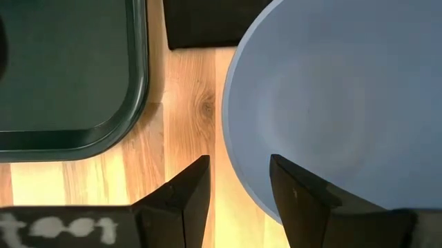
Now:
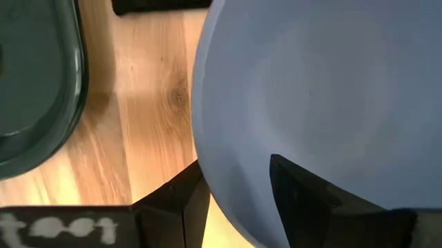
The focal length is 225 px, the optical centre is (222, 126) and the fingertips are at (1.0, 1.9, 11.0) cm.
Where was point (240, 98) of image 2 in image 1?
[253, 111]
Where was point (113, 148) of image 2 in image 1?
[156, 145]
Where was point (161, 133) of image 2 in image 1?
[193, 136]
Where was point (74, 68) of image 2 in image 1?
[139, 84]
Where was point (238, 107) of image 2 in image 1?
[251, 117]
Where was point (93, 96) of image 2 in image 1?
[146, 105]
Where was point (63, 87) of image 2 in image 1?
[129, 97]
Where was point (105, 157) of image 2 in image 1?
[148, 152]
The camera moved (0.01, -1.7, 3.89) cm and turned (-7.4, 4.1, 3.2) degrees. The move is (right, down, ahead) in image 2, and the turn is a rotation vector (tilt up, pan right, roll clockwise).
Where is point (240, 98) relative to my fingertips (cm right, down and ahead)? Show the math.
In image 1: (253, 111)
Lens distortion: small
Corrected for the turn = (253, 111) rotated by (7.4, -4.1, -3.2) degrees = (235, 80)
Shift in y = 80 − 98 = -18 px
Pixels from centre = 80 − 126 = -46 px
Depth = (focal length × move down − pixels from centre × move ahead) ÷ shift = (225 × (-1.7) − (-46) × 3.89) ÷ (-18) = (-382.5 − (-178.94)) ÷ (-18) = -203.56 ÷ (-18) = 11.3 cm
Right of the camera = (x − centre x) × depth ÷ focal length = (240 − 222) × 11.3 ÷ 225 = 0.9 cm
Down from the camera = (y − centre y) × depth ÷ focal length = (98 − 126) × 11.3 ÷ 225 = -1.4 cm
From the fingertips = (right, down, depth) − fingertips = (0.9, -1.4, 11.3) − (1.0, 1.9, 11.0) = (-0.1, -3.3, 0.3) cm
Between the fingers? no
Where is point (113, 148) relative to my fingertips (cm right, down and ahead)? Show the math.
In image 1: (156, 145)
Lens distortion: small
Corrected for the turn = (156, 145) rotated by (7.4, -4.1, -3.2) degrees = (139, 120)
Shift in y = 120 − 148 = -28 px
Pixels from centre = 120 − 126 = -6 px
Depth = (focal length × move down − pixels from centre × move ahead) ÷ shift = (225 × (-1.7) − (-6) × 3.89) ÷ (-28) = (-382.5 − (-23.34)) ÷ (-28) = -359.16 ÷ (-28) = 12.8 cm
Right of the camera = (x − centre x) × depth ÷ focal length = (113 − 222) × 12.8 ÷ 225 = -6.2 cm
Down from the camera = (y − centre y) × depth ÷ focal length = (148 − 126) × 12.8 ÷ 225 = 1.3 cm
From the fingertips = (right, down, depth) − fingertips = (-6.2, 1.3, 12.8) − (1.0, 1.9, 11.0) = (-7.2, -0.6, 1.8) cm
Between the fingers? no
